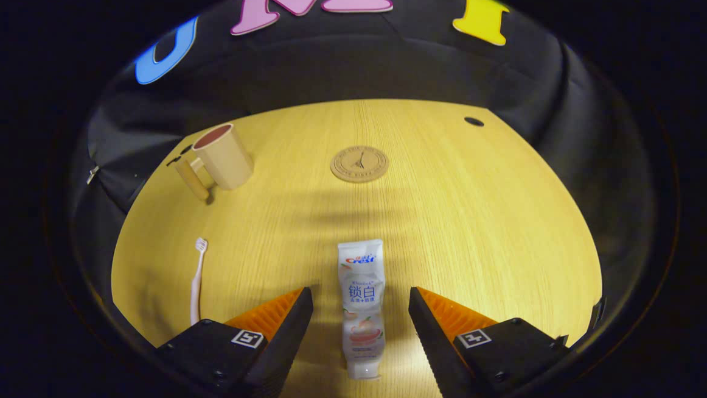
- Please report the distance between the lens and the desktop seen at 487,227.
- 21.4cm
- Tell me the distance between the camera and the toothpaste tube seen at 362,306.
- 14.6cm
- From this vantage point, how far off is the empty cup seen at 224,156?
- 24.7cm
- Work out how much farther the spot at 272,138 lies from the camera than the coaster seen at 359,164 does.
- 8.9cm
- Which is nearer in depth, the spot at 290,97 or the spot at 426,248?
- The spot at 426,248
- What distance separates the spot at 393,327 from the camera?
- 14.7cm
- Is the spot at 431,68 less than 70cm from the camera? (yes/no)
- Yes
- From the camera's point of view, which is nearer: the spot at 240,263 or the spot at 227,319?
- The spot at 227,319
